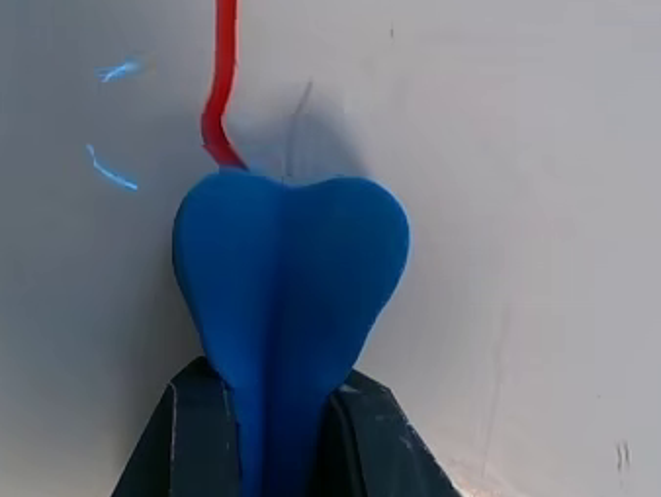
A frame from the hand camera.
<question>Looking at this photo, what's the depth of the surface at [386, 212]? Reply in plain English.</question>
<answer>The camera is 115 mm from the surface at [386, 212].</answer>
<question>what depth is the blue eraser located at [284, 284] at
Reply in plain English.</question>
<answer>Estimated at 114 mm.</answer>
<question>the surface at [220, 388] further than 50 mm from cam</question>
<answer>yes</answer>
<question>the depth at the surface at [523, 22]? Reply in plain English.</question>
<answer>It's 146 mm away.</answer>
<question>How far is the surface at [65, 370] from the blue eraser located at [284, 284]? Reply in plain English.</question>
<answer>About 54 mm apart.</answer>
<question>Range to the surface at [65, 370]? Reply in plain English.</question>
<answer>140 mm or so.</answer>
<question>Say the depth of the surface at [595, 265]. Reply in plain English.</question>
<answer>It's about 155 mm away.</answer>
